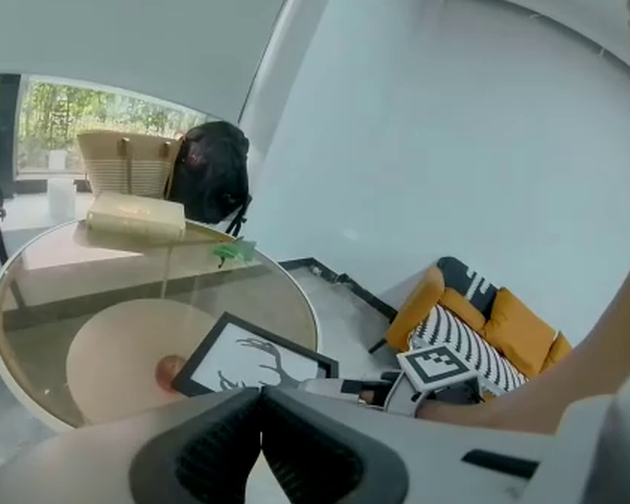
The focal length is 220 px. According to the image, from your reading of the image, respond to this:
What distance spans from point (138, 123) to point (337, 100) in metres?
0.97

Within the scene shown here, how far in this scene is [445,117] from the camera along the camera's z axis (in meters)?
1.47

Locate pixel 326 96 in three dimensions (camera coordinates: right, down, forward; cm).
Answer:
(8.8, -76.6, 104.2)

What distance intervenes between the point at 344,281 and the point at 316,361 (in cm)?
160.4

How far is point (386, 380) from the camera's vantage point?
226 millimetres

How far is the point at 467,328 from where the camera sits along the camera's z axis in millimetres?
1234

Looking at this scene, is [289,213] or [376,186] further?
[376,186]

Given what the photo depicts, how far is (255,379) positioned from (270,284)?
0.30 meters

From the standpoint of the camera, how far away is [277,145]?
0.95 meters

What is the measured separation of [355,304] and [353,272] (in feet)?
0.90

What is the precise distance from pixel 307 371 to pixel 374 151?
1.76 meters

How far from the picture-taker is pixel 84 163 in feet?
1.42

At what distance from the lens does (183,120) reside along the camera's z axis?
2.657ft

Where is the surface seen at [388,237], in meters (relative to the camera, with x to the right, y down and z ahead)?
(0.552, -0.116, 1.740)

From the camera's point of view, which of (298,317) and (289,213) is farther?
(289,213)

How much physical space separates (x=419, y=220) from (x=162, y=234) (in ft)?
5.34

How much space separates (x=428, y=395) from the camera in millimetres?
177

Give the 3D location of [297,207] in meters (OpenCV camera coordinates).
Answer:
(-0.100, -0.264, 1.327)

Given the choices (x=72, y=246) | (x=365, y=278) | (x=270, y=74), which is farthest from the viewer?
(x=365, y=278)

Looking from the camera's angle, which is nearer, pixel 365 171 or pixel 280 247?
pixel 280 247

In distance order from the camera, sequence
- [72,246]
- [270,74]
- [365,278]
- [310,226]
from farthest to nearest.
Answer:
1. [365,278]
2. [310,226]
3. [270,74]
4. [72,246]

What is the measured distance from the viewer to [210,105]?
80.5cm

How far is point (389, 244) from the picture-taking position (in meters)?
1.74
